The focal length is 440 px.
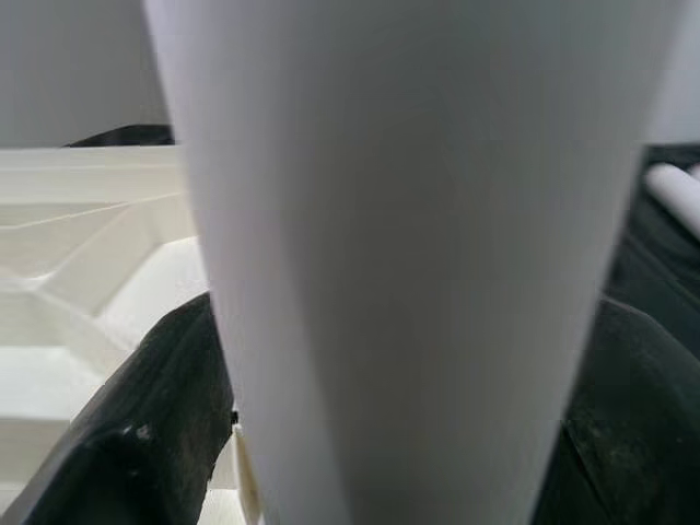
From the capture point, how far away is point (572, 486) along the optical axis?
0.068 m

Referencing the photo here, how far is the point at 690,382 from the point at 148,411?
71 mm

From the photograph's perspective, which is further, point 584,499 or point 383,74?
point 584,499

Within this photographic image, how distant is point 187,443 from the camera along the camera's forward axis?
63mm

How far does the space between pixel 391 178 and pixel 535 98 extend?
1.8cm

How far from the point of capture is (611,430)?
0.063m

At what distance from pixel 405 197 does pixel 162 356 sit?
43mm

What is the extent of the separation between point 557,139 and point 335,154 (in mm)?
26

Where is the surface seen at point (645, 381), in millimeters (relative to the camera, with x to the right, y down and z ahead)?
(40, 17, 60)

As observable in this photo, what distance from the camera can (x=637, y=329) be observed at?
0.064 m

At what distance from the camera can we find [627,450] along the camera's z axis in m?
0.061

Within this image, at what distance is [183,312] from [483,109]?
57mm

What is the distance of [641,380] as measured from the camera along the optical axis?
0.199 feet

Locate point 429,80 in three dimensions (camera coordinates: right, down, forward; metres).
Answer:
(0.008, -0.018, 0.046)

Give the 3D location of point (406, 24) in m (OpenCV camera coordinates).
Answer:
(0.006, -0.023, 0.044)

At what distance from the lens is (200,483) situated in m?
0.069

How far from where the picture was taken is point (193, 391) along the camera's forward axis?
0.211 ft

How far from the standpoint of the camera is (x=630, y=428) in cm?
6.1
